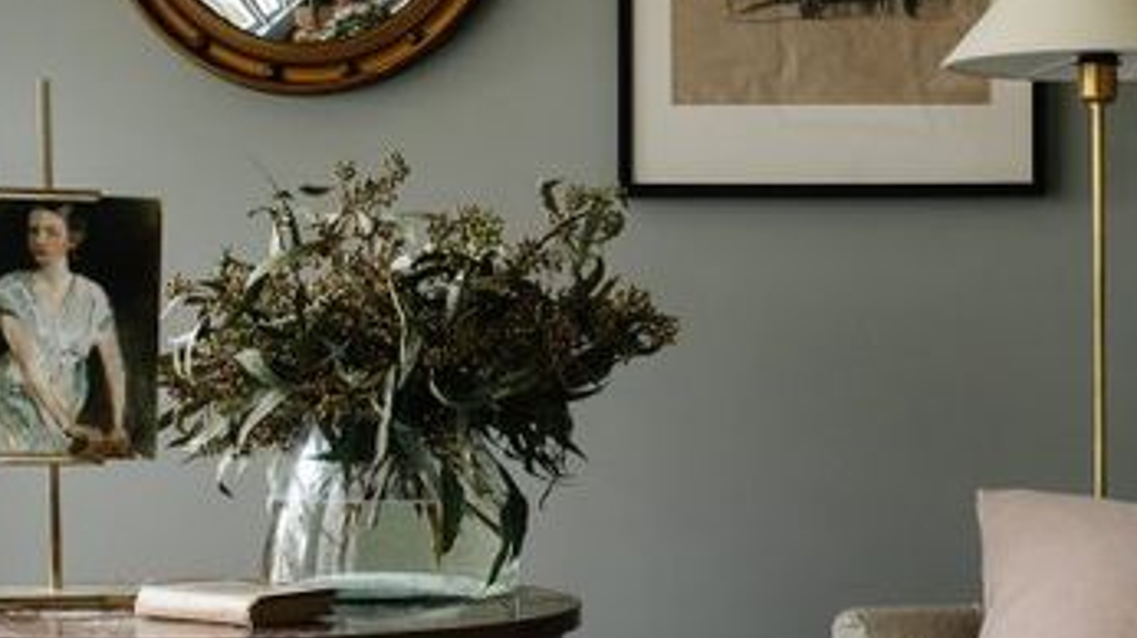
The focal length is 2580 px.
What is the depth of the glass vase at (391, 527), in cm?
264.5
